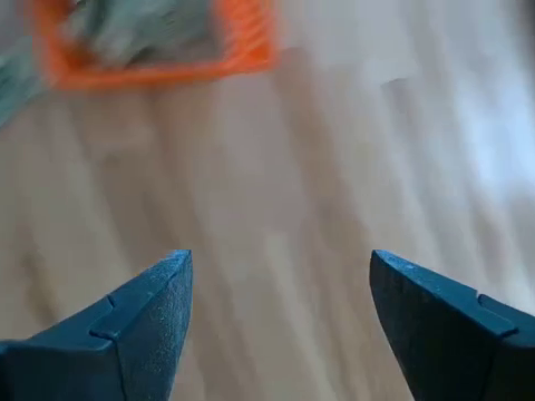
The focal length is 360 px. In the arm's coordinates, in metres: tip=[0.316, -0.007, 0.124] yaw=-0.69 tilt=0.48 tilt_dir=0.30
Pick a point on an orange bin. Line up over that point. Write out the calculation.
Orange bin: at (252, 35)
Going straight down, the gripper lands at: (210, 237)
Error right in the picture ~ 0.014 m
Error up in the picture ~ 0.117 m
Picture right, in the arm's axes = (cos(yaw), sin(yaw)) = (cos(-0.69), sin(-0.69)) = (0.771, -0.637)
Picture up, in the arm's axes = (-sin(yaw), cos(yaw)) = (0.637, 0.771)
Move = error right * picture right + error up * picture up = 0.014 * (0.771, -0.637) + 0.117 * (0.637, 0.771) = (0.085, 0.081) m
Goal = tip + move = (0.316, -0.007) + (0.085, 0.081) = (0.401, 0.074) m
Distance to move = sqrt(0.085**2 + 0.081**2) = 0.117 m
Already lined up (within 0.02 m)? 0.117 >= 0.02, so no
